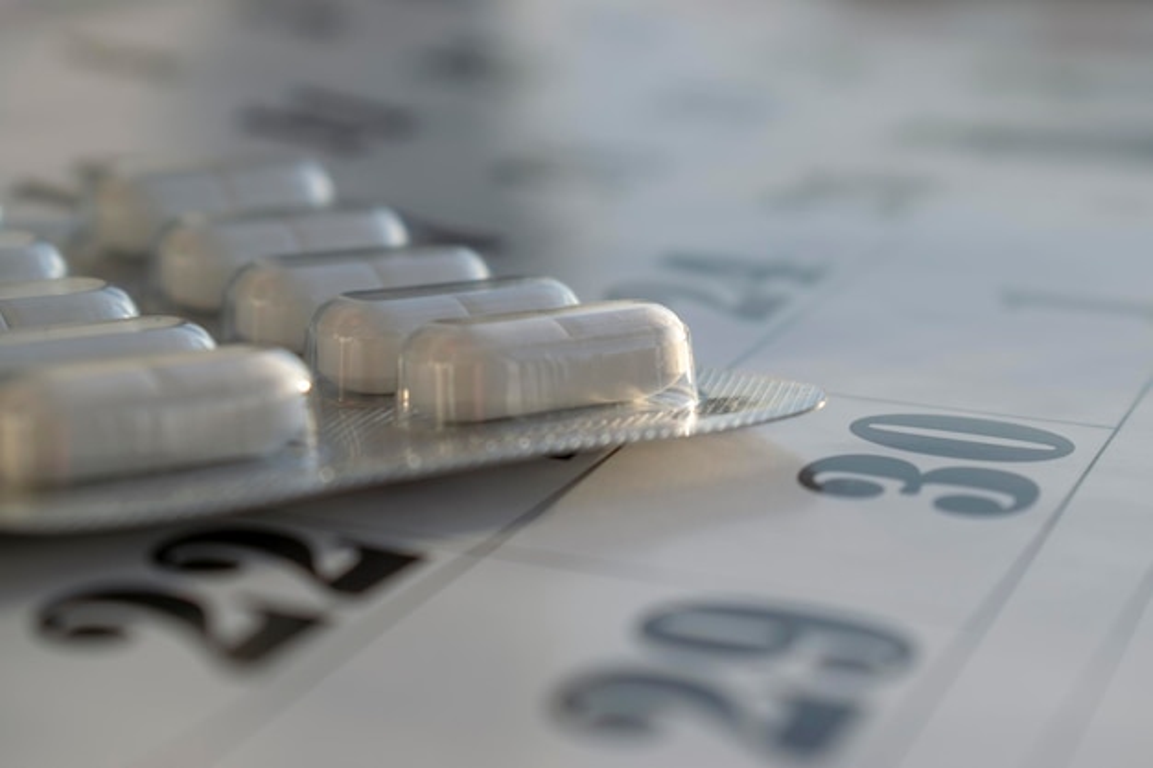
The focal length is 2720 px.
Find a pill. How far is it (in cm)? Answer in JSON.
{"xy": [546, 361], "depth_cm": 18.6}
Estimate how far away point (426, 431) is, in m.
0.18
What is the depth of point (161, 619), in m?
0.17
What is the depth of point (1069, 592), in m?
0.17
